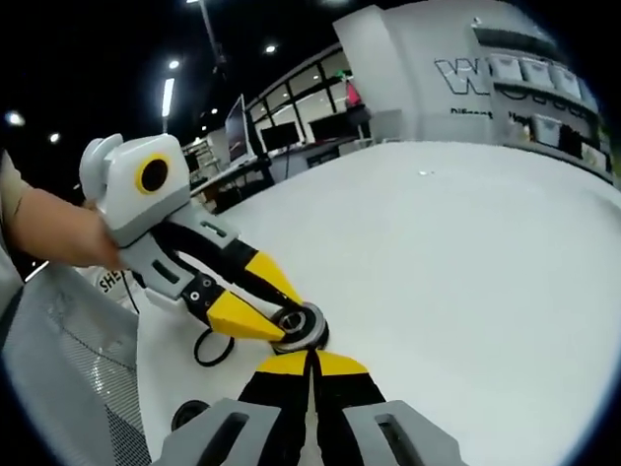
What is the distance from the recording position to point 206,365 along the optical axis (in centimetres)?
12.9

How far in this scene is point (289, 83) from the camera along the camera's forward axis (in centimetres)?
344.4

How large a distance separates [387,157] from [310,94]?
3629mm

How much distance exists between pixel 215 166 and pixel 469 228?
14.862ft

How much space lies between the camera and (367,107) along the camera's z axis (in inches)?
78.48

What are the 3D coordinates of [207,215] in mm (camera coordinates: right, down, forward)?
(-83, -15, 153)

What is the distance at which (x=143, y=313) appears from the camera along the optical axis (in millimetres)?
225

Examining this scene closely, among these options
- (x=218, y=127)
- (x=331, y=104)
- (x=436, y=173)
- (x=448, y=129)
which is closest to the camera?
(x=436, y=173)

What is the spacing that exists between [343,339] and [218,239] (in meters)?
0.114

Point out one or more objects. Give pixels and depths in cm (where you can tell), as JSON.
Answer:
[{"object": "small metal wheel", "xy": [301, 328], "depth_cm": 12.3}, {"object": "loose black rubber ring", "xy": [213, 347]}]

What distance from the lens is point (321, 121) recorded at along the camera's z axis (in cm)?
314.0

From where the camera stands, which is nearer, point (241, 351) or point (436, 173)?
point (241, 351)

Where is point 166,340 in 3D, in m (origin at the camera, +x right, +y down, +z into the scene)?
(-0.161, 0.115, 0.166)

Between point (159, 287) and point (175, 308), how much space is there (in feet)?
0.057

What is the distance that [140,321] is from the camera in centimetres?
20.9

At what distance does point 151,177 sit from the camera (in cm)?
9.8

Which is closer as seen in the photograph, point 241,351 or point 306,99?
point 241,351

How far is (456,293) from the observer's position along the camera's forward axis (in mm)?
126
